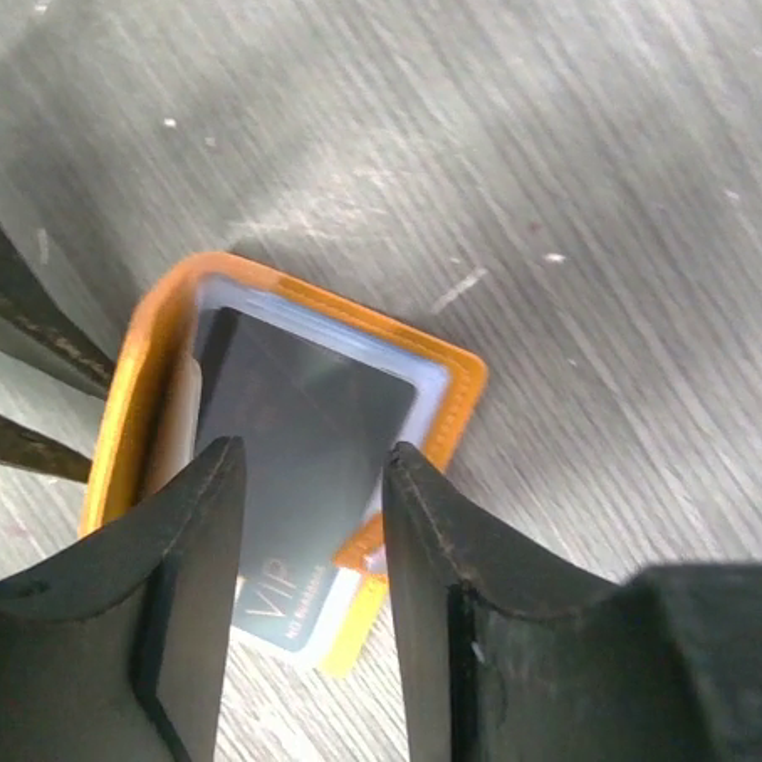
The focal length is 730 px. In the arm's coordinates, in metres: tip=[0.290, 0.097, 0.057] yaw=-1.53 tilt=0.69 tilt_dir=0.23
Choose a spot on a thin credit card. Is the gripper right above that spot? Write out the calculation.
Thin credit card: at (314, 408)
Where the gripper would land: (322, 431)
Offset right in the picture ≈ -0.002 m
Offset up in the picture ≈ 0.004 m
Picture right, in the arm's axes = (cos(yaw), sin(yaw)) = (cos(-1.53), sin(-1.53)) = (0.041, -0.999)
Picture up, in the arm's axes = (-sin(yaw), cos(yaw)) = (0.999, 0.041)
Move = offset right × picture right + offset up × picture up = -0.002 × (0.041, -0.999) + 0.004 × (0.999, 0.041) = (0.004, 0.002) m
Target = tip + move = (0.290, 0.097) + (0.004, 0.002) = (0.294, 0.099) m
Length of the move = √(0.004² + 0.002²) = 0.004 m
Lined up (within 0.02 m)? 0.004 < 0.02, so yes
